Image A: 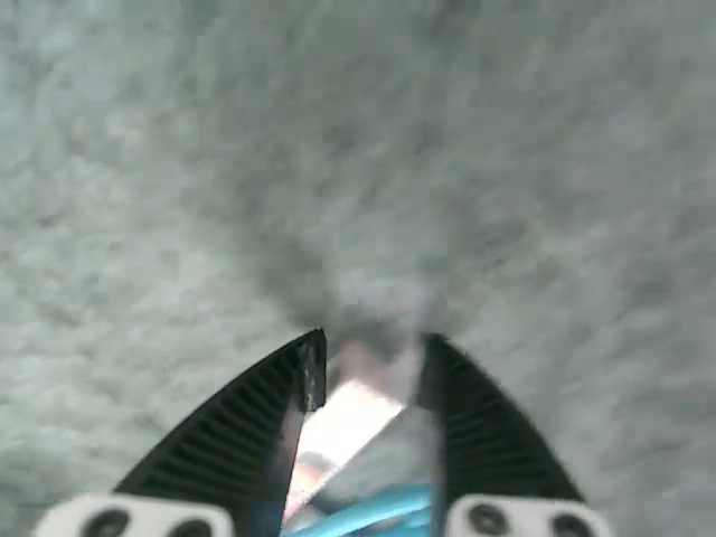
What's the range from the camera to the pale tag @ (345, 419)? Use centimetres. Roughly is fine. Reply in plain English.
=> The scene depth at the pale tag @ (345, 419) is 13 cm.
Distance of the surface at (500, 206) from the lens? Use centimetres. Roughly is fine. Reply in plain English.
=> The camera is separated from the surface at (500, 206) by 11 cm.
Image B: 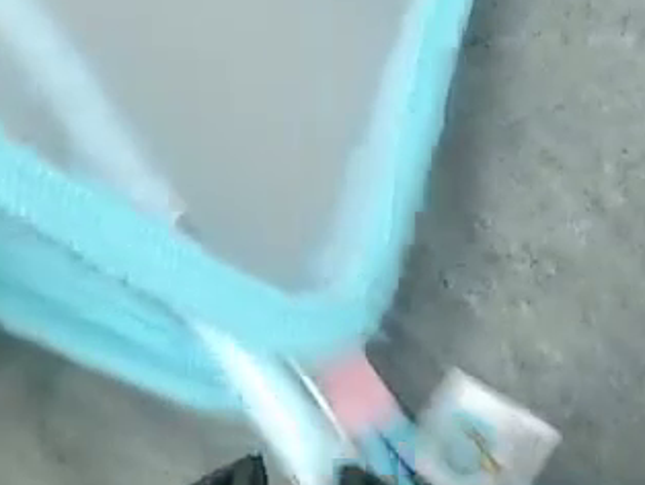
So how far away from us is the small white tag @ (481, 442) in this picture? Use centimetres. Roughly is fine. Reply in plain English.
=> The camera is separated from the small white tag @ (481, 442) by 23 cm.
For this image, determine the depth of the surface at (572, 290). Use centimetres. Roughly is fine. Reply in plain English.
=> The surface at (572, 290) appears at a camera distance of 24 cm.
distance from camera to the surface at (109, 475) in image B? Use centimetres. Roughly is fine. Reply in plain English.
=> The range from the camera to the surface at (109, 475) in image B is 21 cm.
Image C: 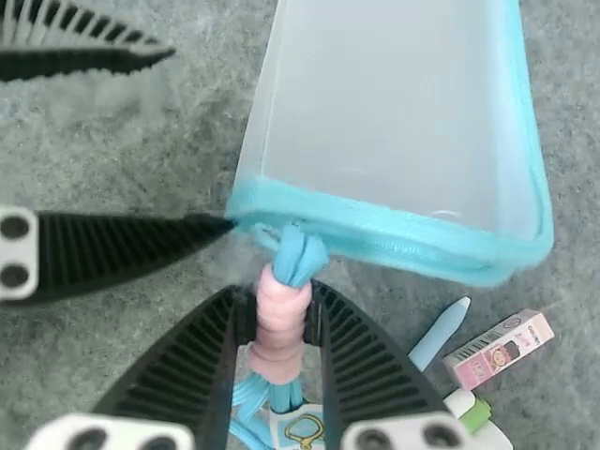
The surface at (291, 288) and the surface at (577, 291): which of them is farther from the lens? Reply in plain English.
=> As for the surface at (291, 288) and the surface at (577, 291), the farther away is the surface at (577, 291).
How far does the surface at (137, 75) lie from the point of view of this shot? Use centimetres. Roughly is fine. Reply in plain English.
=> Measured from the camera, the surface at (137, 75) is 23 cm away.
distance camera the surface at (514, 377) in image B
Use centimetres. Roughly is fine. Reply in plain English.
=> The surface at (514, 377) in image B sits 24 cm from the camera.
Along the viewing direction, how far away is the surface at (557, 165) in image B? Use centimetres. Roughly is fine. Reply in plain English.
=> The distance between the camera and the surface at (557, 165) in image B comes out to 25 cm.
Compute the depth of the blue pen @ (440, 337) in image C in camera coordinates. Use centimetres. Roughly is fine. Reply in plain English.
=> Relative to the camera, the blue pen @ (440, 337) in image C sits at a depth of 23 cm.
